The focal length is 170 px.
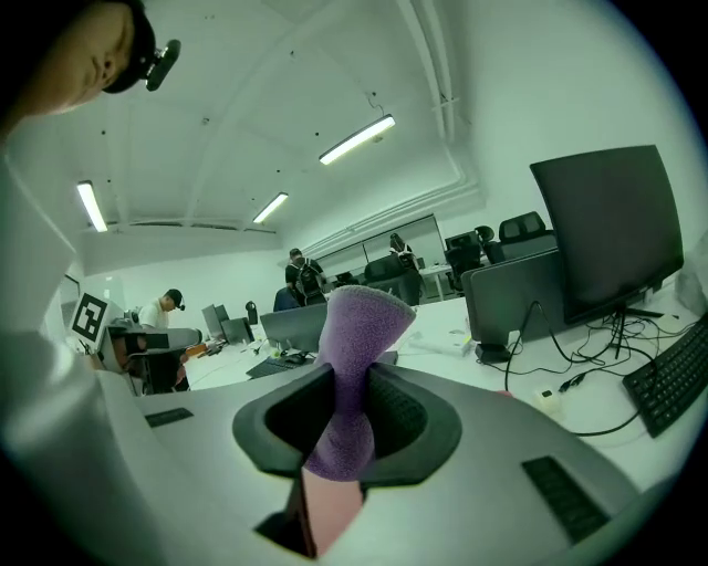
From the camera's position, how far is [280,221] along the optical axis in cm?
480.2

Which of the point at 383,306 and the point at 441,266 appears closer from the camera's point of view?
the point at 383,306

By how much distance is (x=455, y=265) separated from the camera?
2.246m

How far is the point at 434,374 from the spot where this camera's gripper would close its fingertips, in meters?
0.459

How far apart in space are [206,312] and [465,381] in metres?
2.260

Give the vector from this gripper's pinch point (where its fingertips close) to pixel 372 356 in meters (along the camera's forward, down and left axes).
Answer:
(-0.011, -0.007, -0.019)

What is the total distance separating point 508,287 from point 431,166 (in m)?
3.183

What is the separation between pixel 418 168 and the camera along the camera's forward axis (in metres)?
2.645

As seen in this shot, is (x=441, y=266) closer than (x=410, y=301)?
No

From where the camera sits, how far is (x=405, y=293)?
4.013 feet

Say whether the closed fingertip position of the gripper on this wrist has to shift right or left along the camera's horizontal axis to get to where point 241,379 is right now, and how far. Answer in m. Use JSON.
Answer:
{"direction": "left", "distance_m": 0.542}

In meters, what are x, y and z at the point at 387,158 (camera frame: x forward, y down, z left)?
(2.878, -2.454, -0.716)

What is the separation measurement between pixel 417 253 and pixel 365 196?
65.23 inches

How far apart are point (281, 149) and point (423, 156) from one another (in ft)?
8.269

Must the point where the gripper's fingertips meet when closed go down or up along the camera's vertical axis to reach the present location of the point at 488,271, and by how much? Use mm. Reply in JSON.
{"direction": "up", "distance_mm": 79}

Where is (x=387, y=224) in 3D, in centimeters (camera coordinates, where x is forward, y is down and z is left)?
(351.2, -122.6, -78.2)

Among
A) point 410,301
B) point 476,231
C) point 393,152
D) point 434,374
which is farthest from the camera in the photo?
point 393,152

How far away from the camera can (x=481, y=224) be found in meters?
2.553

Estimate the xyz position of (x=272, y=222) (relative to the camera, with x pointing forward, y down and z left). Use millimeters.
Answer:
(4788, -1819, 2475)

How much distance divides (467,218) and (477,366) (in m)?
3.261

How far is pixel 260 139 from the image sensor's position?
6.300 ft

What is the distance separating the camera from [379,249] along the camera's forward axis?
3869 mm

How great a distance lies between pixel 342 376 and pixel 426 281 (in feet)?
11.354

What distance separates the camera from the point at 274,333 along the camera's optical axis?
3.245 ft

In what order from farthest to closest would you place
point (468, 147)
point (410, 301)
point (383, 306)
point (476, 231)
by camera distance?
point (468, 147) > point (476, 231) > point (410, 301) > point (383, 306)

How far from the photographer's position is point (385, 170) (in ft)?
9.739

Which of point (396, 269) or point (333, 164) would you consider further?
point (333, 164)
